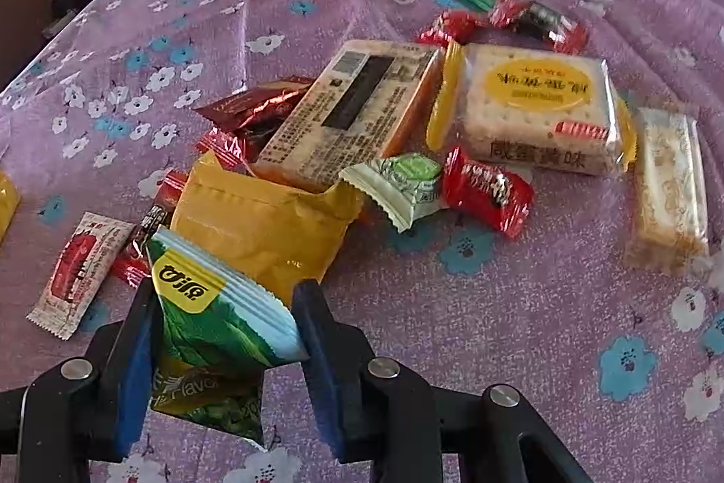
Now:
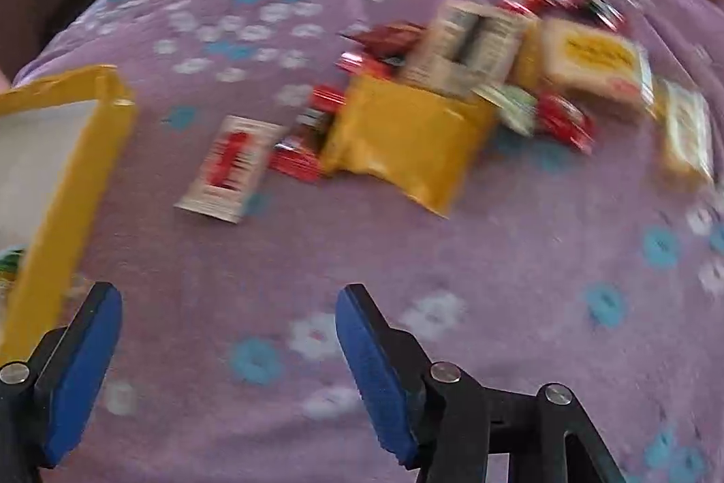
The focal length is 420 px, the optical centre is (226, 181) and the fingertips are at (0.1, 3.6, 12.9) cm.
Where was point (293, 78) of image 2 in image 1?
[159, 159]
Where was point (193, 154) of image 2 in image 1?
[52, 255]
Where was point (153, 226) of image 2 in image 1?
[7, 336]
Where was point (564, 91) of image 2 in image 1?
[487, 146]
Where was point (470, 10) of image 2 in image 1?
[369, 51]
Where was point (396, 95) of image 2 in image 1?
[235, 189]
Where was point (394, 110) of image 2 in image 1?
[230, 208]
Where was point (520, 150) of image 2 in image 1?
[416, 242]
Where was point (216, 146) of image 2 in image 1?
[65, 250]
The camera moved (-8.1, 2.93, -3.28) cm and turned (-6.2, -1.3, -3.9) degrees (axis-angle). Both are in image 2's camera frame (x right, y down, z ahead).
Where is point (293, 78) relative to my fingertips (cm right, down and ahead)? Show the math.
Same point in image 1: (159, 159)
Lens distortion: small
With the camera's turn undone = (159, 159) rotated by (6.2, 1.3, 3.9) degrees = (171, 109)
Parallax in x = 171 - 293 = -122 px
Pixels from centre = 171 - 226 = -55 px
Depth = (focal length × move right - pixels from centre × move ahead) / parallax = (420 × (-8.1) - (-55) × (-3.28)) / (-122) = (-3402 - 180.4) / (-122) = -3582.4 / (-122) = 29.4 cm
Right of the camera ≈ 4.8 cm
Down from the camera ≈ -7.4 cm
Offset = (right, down, depth) - fingertips = (4.8, -7.4, 29.4) - (0.1, 3.6, 12.9) = (4.7, -11.0, 16.5) cm
Between the fingers? no
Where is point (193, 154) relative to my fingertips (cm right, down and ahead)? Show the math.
Same point in image 1: (52, 255)
Lens distortion: too large to triangulate
Depth ≈ 27.6 cm
Right of the camera = (x - centre x) × depth / focal length = (193 - 226) × 27.6 / 420 = -2.2 cm
Down from the camera = (y - centre y) × depth / focal length = (154 - 181) × 27.6 / 420 = -1.8 cm
Offset = (right, down, depth) - fingertips = (-2.2, -1.8, 27.6) - (0.1, 3.6, 12.9) = (-2.3, -5.4, 14.7) cm
Between the fingers? no
